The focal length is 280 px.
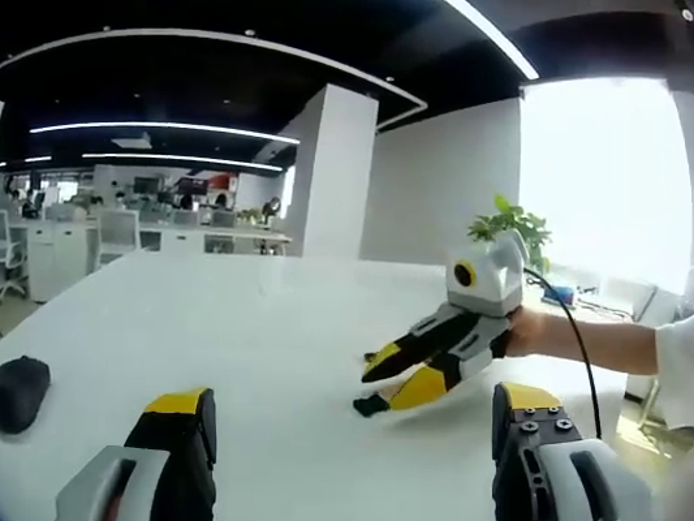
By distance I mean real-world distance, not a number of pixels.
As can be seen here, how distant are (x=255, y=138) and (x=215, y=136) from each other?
854mm

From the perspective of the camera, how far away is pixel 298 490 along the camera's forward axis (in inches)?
4.93

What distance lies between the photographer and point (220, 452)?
14.3 centimetres

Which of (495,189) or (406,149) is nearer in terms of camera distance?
(495,189)

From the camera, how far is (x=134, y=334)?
270mm

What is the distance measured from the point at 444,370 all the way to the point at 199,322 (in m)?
0.334

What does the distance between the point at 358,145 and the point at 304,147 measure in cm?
76.1

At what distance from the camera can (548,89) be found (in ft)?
5.869

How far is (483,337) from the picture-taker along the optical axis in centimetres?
22.7

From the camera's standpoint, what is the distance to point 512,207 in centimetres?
100.3

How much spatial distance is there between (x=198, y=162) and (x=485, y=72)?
5536 mm

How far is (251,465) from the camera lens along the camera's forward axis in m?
0.139

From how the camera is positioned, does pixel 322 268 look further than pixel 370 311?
Yes

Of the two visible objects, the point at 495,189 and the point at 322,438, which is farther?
the point at 495,189

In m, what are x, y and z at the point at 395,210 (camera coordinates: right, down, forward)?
(0.722, -0.750, 4.060)

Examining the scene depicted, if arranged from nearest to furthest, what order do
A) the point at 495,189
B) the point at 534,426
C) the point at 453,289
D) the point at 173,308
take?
1. the point at 534,426
2. the point at 453,289
3. the point at 173,308
4. the point at 495,189

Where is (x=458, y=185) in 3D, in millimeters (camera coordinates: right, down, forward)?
(1325, -888, 3005)

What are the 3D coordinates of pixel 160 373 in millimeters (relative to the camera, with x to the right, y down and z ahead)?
(-186, 112, 213)

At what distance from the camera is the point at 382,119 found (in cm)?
401.9

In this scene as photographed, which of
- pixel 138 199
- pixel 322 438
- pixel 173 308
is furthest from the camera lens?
pixel 138 199

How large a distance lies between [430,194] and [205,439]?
11.993 ft

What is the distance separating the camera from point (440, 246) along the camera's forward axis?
10.626 ft

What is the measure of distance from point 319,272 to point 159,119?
206.45 inches
